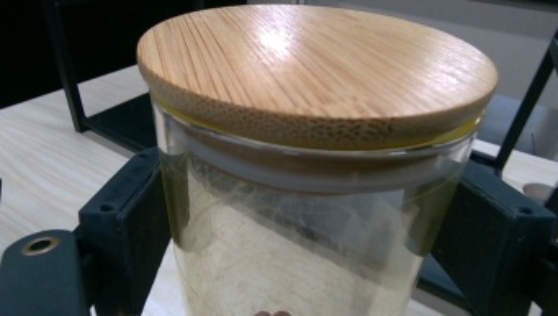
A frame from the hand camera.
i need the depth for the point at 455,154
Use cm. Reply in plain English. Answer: Measured from the camera, the point at 455,154 is 5.7 cm away.
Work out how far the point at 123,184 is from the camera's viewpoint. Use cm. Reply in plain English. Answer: The z-distance from the camera to the point at 123,184 is 7.6 cm.
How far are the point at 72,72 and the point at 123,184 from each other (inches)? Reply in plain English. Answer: The segment joining the point at 72,72 and the point at 123,184 has a length of 12.5 in.
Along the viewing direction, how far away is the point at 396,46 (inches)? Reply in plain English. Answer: Measured from the camera, the point at 396,46 is 2.9 in away.
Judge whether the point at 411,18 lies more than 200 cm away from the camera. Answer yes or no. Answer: No
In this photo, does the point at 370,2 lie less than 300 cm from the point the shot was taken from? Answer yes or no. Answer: Yes
